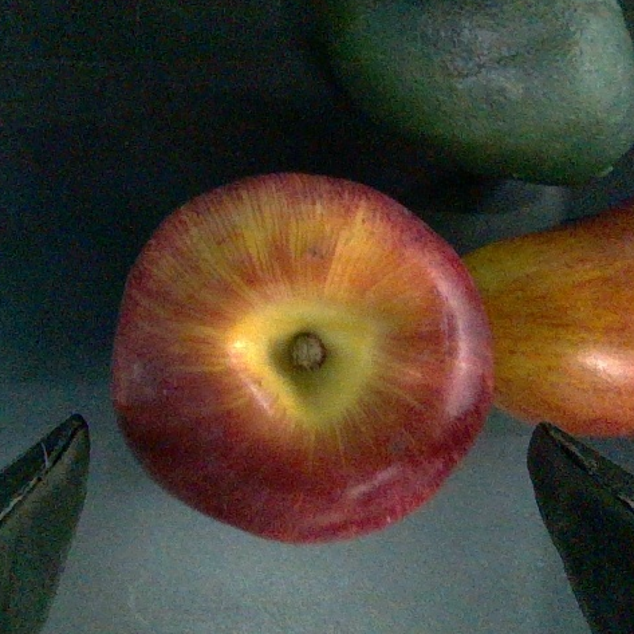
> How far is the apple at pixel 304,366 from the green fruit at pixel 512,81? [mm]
85 mm
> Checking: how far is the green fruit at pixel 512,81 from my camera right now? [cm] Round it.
12 cm
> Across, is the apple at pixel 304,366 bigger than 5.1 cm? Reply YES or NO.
YES
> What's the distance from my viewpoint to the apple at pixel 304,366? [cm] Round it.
9 cm
